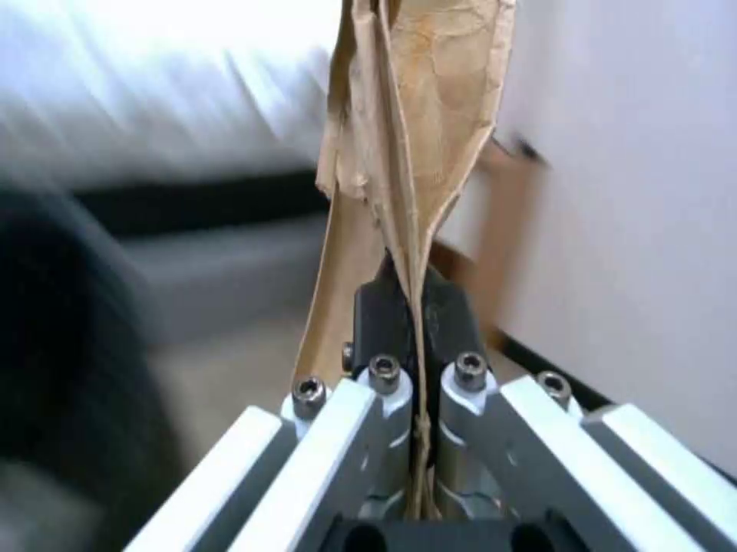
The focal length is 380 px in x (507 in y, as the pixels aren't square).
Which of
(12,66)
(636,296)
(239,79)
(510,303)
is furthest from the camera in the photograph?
(510,303)

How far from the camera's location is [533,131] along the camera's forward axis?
100.2 centimetres

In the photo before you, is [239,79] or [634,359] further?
[634,359]

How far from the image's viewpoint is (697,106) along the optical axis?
781 millimetres

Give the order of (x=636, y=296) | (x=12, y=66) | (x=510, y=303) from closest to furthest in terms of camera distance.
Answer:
1. (x=12, y=66)
2. (x=636, y=296)
3. (x=510, y=303)

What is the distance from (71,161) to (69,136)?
0.110 ft

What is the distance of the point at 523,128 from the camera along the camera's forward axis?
101.6 cm

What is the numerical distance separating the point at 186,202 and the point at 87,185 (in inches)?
6.55

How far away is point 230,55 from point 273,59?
0.268ft

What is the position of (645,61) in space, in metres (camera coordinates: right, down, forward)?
(0.620, -0.365, 0.831)

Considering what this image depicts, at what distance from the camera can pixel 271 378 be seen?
812 mm

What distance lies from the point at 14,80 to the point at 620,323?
1.21m

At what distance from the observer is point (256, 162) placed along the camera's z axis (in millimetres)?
840

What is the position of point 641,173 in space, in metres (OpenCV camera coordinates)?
(0.629, -0.180, 0.854)

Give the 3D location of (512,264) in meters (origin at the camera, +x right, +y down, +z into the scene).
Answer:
(0.396, -0.026, 1.030)

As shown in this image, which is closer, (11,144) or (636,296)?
(11,144)

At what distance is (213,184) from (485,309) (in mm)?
704

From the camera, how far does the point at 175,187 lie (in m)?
0.73

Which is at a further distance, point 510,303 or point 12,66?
point 510,303

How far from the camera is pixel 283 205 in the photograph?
93.8cm

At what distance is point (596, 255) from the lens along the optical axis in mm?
928

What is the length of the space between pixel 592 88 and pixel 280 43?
0.74 m

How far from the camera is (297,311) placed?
40.41 inches
